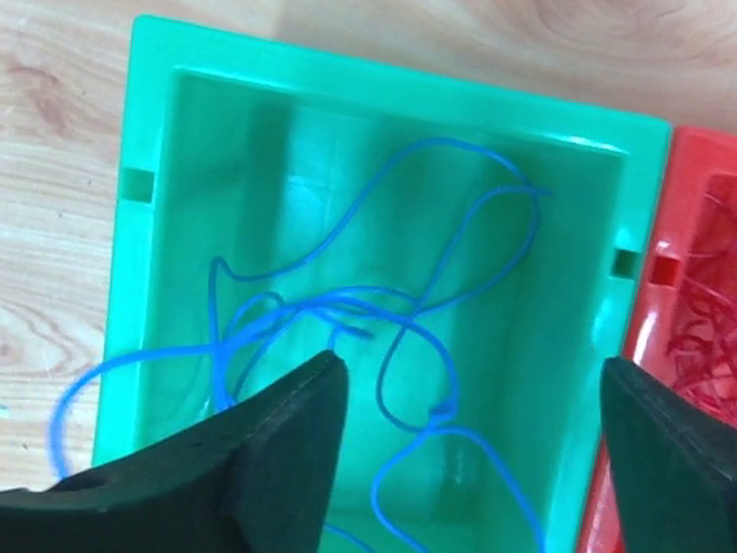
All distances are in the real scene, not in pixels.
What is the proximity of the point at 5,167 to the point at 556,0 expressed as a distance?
18.7 cm

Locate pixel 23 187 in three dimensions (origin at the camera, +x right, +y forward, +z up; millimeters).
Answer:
(-109, 232, 28)

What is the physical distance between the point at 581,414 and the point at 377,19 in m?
0.141

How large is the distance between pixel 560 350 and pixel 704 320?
0.096 metres

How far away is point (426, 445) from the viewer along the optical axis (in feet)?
0.796

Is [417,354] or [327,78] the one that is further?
[417,354]

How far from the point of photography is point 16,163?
0.757ft

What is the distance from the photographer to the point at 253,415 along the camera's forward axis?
0.106m

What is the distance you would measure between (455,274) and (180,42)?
121 millimetres

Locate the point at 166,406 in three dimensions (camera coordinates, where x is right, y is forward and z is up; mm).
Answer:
(-51, 181, -34)

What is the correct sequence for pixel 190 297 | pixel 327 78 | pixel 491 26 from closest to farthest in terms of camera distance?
pixel 327 78
pixel 190 297
pixel 491 26

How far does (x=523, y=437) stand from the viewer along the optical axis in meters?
0.190

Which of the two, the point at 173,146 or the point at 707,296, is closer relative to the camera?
the point at 173,146

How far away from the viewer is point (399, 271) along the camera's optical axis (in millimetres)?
231

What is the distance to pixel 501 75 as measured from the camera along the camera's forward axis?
219 millimetres

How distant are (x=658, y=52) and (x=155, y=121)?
0.165 metres

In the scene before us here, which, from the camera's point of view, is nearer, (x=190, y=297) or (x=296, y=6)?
(x=190, y=297)

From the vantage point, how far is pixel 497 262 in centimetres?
22.9

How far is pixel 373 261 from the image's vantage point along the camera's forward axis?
23.0cm

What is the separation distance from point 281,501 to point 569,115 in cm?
10.0

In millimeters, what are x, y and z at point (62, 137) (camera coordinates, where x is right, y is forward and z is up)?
(-96, 229, 44)

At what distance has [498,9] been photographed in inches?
8.49

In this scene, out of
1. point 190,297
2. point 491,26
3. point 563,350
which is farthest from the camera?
point 491,26
